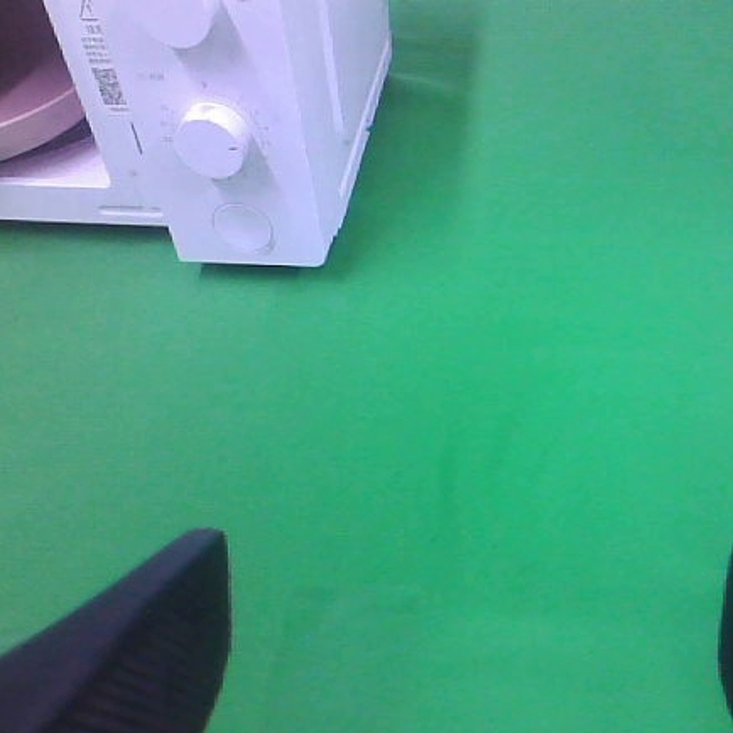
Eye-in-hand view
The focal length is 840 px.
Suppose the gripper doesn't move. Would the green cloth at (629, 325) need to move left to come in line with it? Yes.
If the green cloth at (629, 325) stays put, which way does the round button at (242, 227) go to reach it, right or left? Right.
